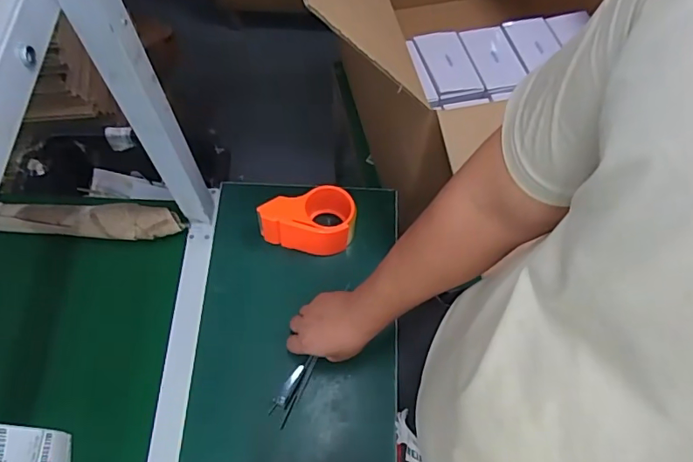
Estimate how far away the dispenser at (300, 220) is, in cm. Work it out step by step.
Edge pixels: (257, 213), (356, 213)
True span ≈ 15.4 cm
Apparent span = 356 − 257 = 99 px
Focal length ≈ 490 px
Distance = focal length × true span / apparent span = 490 × 15.4 / 99 = 76.2 cm
